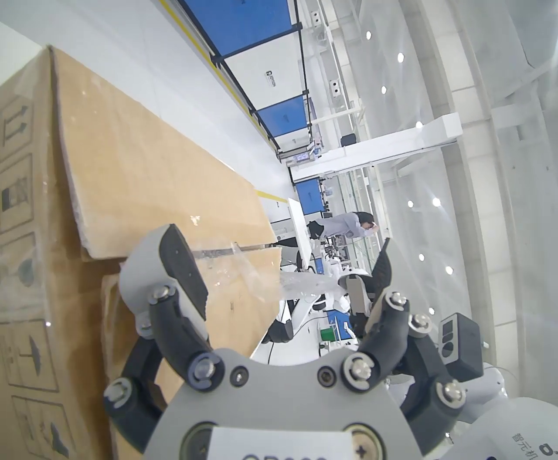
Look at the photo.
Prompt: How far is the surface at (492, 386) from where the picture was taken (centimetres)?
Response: Roughly 41.3cm

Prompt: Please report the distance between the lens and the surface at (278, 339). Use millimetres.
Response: Roughly 1934mm

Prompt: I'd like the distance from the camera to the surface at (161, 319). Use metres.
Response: Roughly 0.073m

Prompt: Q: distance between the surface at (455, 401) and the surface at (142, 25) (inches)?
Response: Roughly 88.4in

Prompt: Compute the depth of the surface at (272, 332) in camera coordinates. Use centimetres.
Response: Roughly 192.0cm

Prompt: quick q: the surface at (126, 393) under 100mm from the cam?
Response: Yes

